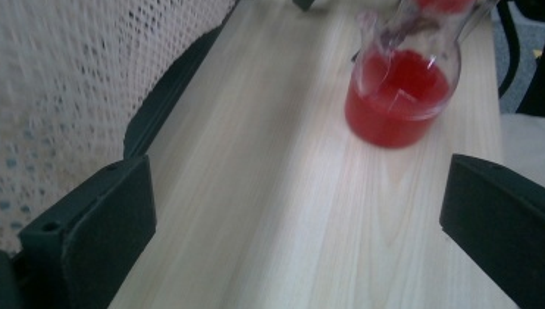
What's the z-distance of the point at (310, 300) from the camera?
roughly 0.180 meters

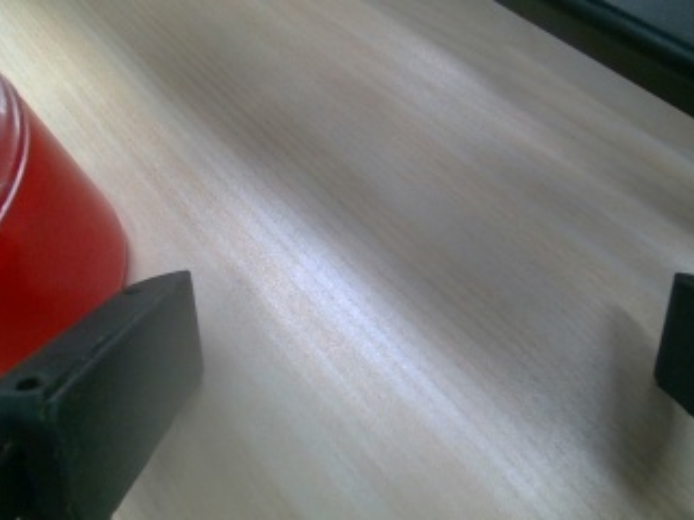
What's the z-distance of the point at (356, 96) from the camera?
roughly 0.132 meters

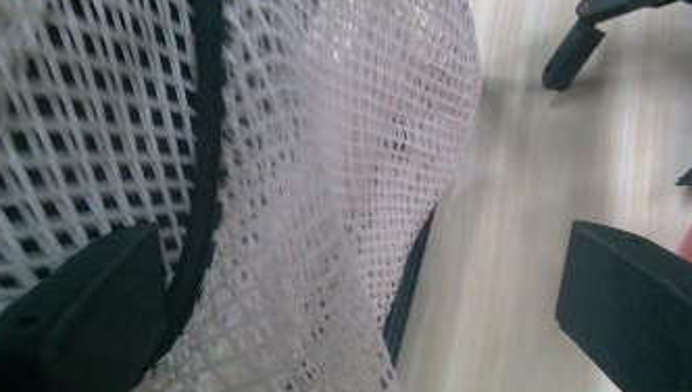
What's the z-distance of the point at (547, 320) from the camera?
roughly 0.237 meters

